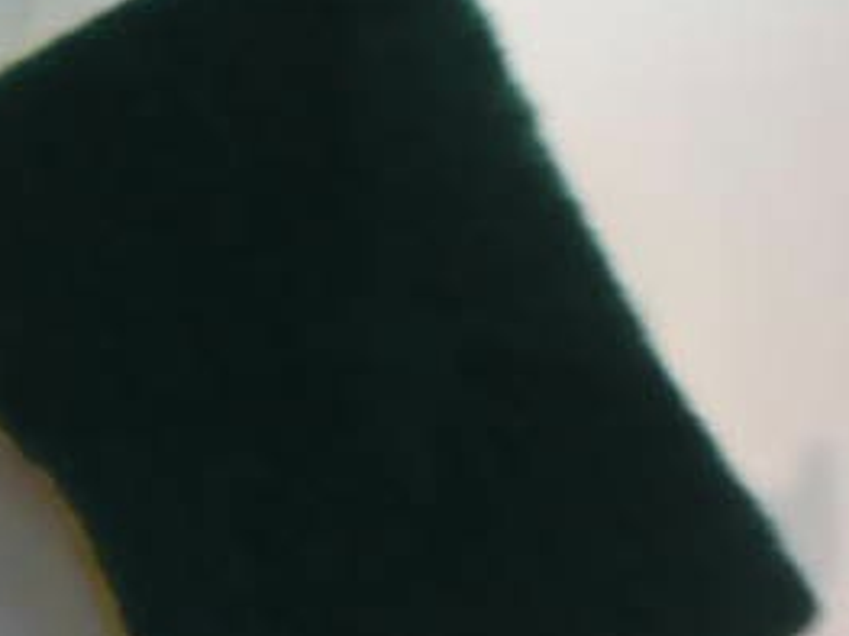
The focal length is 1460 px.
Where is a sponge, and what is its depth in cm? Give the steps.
Location: (250, 253)
Edge pixels: (101, 565), (609, 275)
Apparent size = sqrt((609 - 101)^2 + (565 - 275)^2) = 585 px
Real size ≈ 6.2 cm
Distance from the camera = focal length * real size / apparent size = 1460 * 6.2 / 585 = 15.5 cm
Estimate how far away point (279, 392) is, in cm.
14.8
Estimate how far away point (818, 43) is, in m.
0.210
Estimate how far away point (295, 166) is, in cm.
14.9
